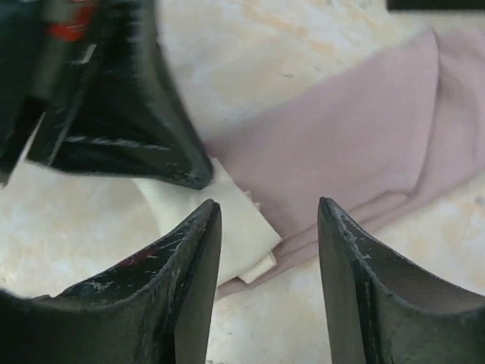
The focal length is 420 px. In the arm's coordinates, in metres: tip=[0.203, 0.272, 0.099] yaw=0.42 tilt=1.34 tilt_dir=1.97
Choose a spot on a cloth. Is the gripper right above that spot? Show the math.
Cloth: at (388, 135)
Where the gripper would land: (262, 260)
Error right in the picture ≈ 0.075 m
Error up in the picture ≈ 0.075 m
Picture right, in the arm's axes = (cos(yaw), sin(yaw)) = (cos(0.42), sin(0.42)) = (0.913, 0.408)
Picture up, in the arm's axes = (-sin(yaw), cos(yaw)) = (-0.408, 0.913)
Move = error right * picture right + error up * picture up = 0.075 * (0.913, 0.408) + 0.075 * (-0.408, 0.913) = (0.038, 0.099) m
New position = tip + move = (0.203, 0.272) + (0.038, 0.099) = (0.241, 0.371) m
Distance to move = sqrt(0.038^2 + 0.099^2) = 0.106 m
Lined up (within 0.02 m)? 0.106 >= 0.02, so no
